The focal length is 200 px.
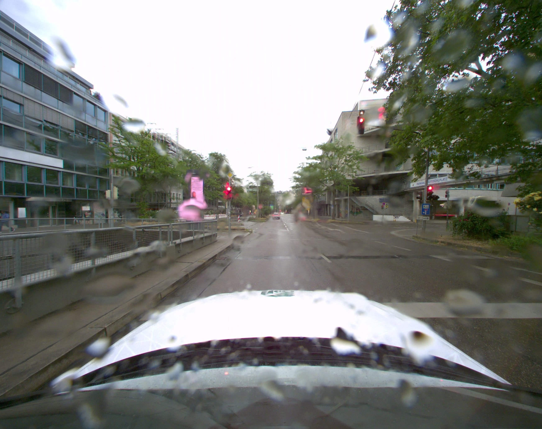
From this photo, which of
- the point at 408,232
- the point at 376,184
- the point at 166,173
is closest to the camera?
the point at 408,232

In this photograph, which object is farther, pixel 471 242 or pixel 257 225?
pixel 257 225

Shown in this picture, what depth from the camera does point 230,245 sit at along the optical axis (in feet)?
31.5

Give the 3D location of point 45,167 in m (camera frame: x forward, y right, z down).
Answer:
(20.42, -23.07, -4.54)

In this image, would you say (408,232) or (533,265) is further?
(408,232)

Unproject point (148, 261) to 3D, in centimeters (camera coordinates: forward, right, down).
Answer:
(505, -314, 119)

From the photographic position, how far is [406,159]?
1417 centimetres

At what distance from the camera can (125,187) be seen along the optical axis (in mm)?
31628

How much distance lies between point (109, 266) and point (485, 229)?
14.3 metres

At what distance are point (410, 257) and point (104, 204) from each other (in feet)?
116

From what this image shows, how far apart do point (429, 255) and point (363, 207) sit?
121ft

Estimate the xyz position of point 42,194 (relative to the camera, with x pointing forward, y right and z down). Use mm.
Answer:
(20356, -23284, -1810)

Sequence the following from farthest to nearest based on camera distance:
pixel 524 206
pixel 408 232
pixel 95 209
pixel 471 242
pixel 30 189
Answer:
pixel 95 209, pixel 30 189, pixel 408 232, pixel 471 242, pixel 524 206

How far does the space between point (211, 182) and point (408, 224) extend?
42.4 metres

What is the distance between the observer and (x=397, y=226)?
2368 cm

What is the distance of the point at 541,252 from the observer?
253 inches

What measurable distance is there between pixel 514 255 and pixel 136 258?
1162 cm

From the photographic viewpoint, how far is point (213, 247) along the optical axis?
8.46 metres

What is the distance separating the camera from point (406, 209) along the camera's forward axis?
1400 inches

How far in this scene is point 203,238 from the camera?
28.4 feet

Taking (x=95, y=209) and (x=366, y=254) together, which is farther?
(x=95, y=209)

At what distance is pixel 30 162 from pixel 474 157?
122 ft

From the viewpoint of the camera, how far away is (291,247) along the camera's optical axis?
928 cm
